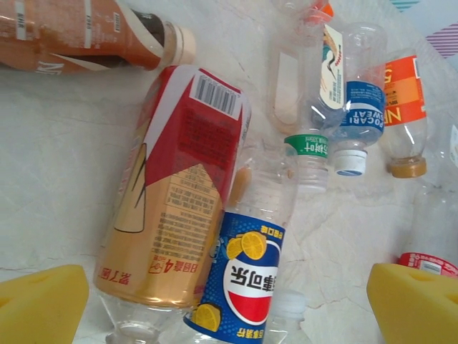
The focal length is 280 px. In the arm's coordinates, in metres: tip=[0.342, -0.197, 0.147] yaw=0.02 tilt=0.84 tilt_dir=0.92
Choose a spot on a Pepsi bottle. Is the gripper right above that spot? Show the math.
Pepsi bottle: at (247, 280)
Spot straight below the gripper: (157, 259)
Error right in the picture ≈ 0.061 m
Error up in the picture ≈ -0.018 m
Picture right, in the arm's axes = (cos(yaw), sin(yaw)) = (cos(0.02), sin(0.02)) = (1.000, 0.020)
Picture up, in the arm's axes = (-sin(yaw), cos(yaw)) = (-0.020, 1.000)
Move = error right · picture right + error up · picture up = 0.061 · (1.000, 0.020) + (-0.018) · (-0.020, 1.000) = (0.061, -0.017) m
New position = tip + move = (0.342, -0.197) + (0.061, -0.017) = (0.403, -0.214) m
Length of the move = √(0.061² + (-0.017)²) = 0.063 m
Lined up (within 0.02 m)? 0.063 ≥ 0.02, so no
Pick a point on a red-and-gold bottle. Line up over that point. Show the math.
Red-and-gold bottle: at (179, 194)
Spot straight below the gripper: (157, 259)
Error right in the picture ≈ 0.011 m
Error up in the picture ≈ 0.033 m
Picture right, in the arm's axes = (cos(yaw), sin(yaw)) = (cos(0.02), sin(0.02)) = (1.000, 0.020)
Picture up, in the arm's axes = (-sin(yaw), cos(yaw)) = (-0.020, 1.000)
Move = error right · picture right + error up · picture up = 0.011 · (1.000, 0.020) + 0.033 · (-0.020, 1.000) = (0.010, 0.033) m
New position = tip + move = (0.342, -0.197) + (0.010, 0.033) = (0.352, -0.164) m
Length of the move = √(0.010² + 0.033²) = 0.034 m
Lined up already (within 0.02 m)? 0.034 ≥ 0.02, so no
